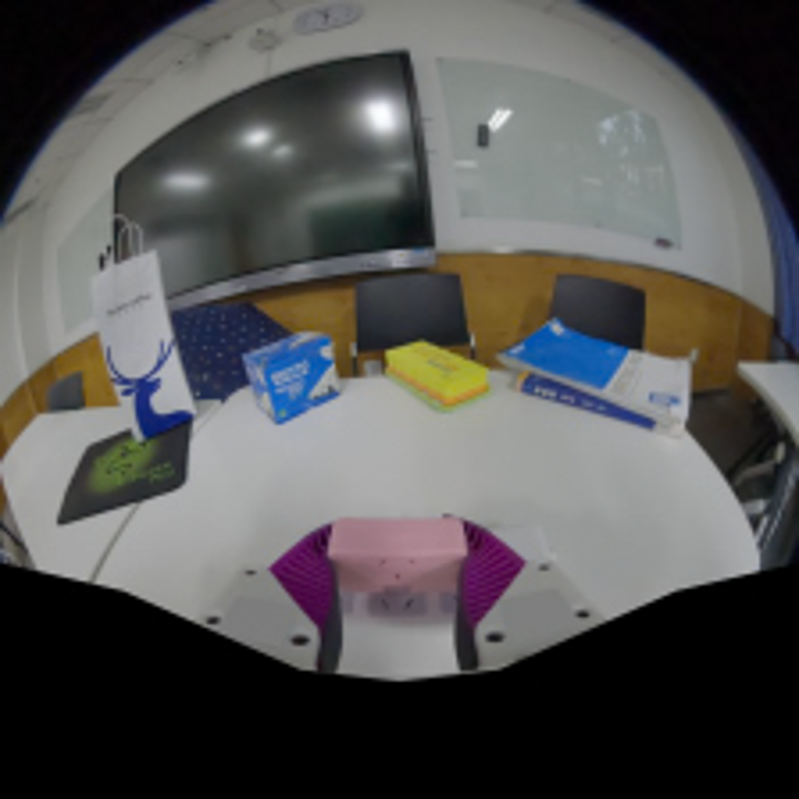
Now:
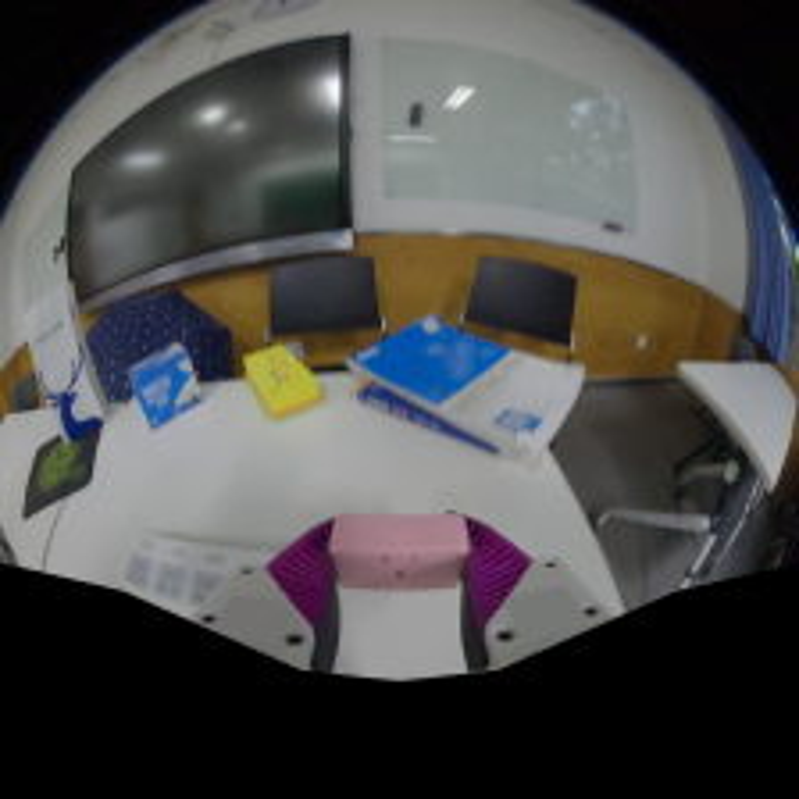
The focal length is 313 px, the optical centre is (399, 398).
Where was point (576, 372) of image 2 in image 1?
[684, 364]
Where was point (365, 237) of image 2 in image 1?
[444, 255]
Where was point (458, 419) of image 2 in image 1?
[620, 400]
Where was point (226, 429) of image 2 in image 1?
[386, 420]
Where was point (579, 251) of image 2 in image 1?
[637, 267]
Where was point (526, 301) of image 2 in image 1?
[602, 316]
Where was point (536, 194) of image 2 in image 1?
[596, 213]
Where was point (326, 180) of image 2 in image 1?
[405, 197]
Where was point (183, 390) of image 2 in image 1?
[321, 380]
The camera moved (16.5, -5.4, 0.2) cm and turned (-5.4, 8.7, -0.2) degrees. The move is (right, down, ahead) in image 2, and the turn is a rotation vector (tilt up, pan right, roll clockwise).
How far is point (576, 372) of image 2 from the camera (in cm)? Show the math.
Same point in image 1: (684, 364)
Lens distortion: too large to triangulate
Estimated depth ≈ 42.5 cm
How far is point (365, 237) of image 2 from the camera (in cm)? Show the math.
Same point in image 1: (444, 255)
Lens distortion: too large to triangulate
Estimated depth ≈ 125.8 cm
